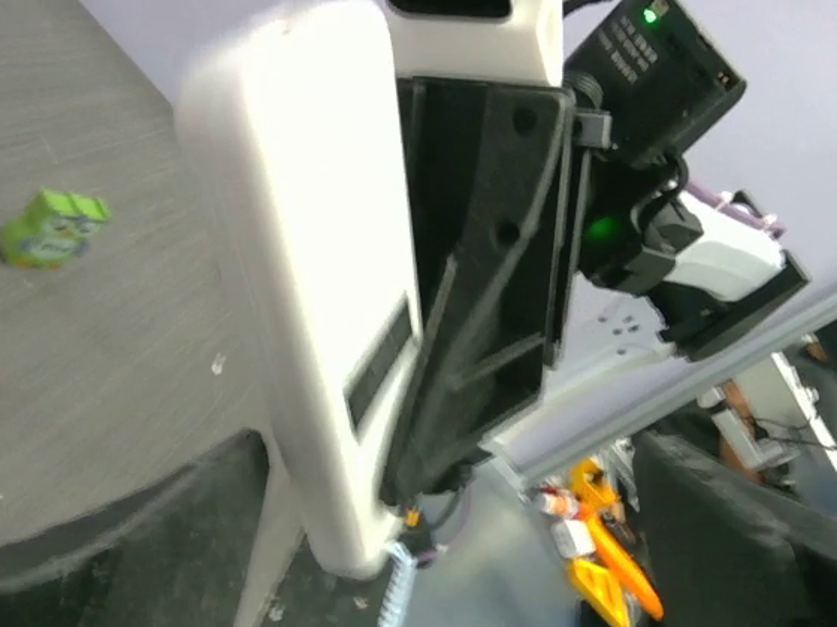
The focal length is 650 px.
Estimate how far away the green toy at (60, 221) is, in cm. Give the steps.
Physical size ≈ 7.3 cm
Edge pixels: (18, 265), (85, 197)
Size in pixels = √((85 - 18)² + (265 - 197)²) = 95 px
Distance from the camera = focal length · physical size / size in pixels = 650 · 7.3 / 95 = 49.9 cm
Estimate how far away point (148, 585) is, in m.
0.08
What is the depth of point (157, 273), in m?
0.59
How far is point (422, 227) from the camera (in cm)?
21.3
